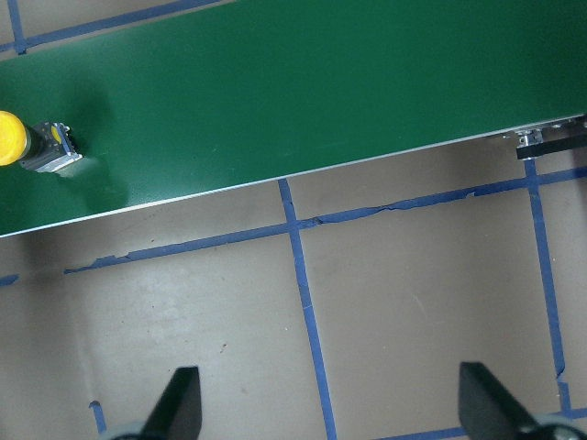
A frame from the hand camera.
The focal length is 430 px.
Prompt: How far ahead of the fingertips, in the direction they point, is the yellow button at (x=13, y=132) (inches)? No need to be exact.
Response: 6 in.

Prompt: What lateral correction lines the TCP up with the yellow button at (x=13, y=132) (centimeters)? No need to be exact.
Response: Left by 22 cm.

